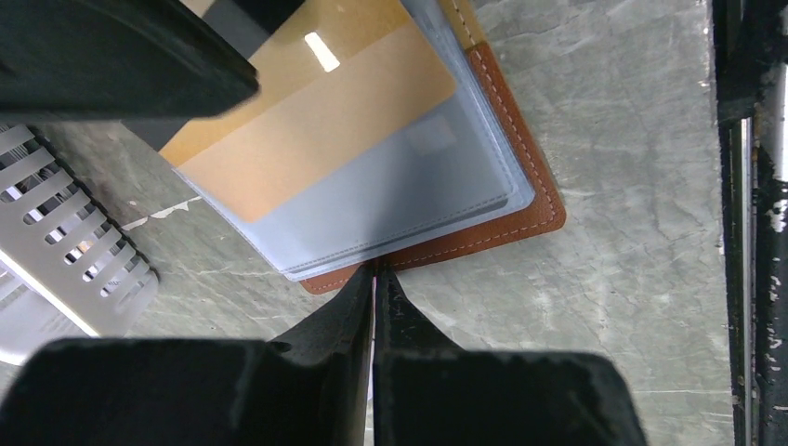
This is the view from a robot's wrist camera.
<question>how far is the hand from the white slotted basket at (77, 274) at the finger tips
(1) 30 mm
(2) 116 mm
(3) 59 mm</question>
<answer>2</answer>
